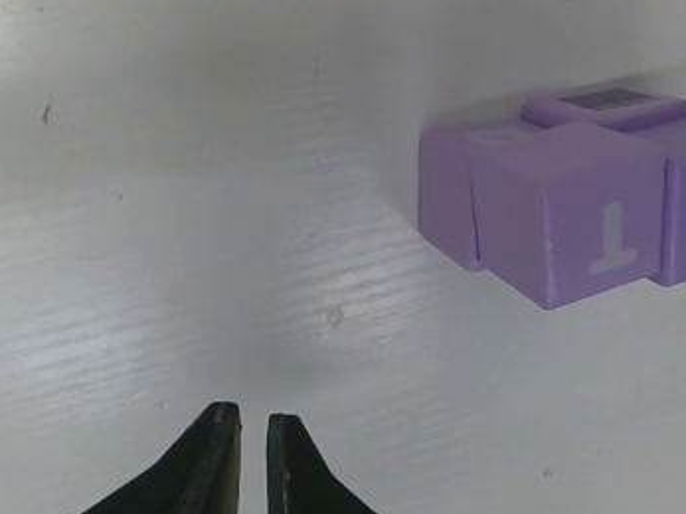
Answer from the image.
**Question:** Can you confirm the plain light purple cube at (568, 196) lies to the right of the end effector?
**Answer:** yes

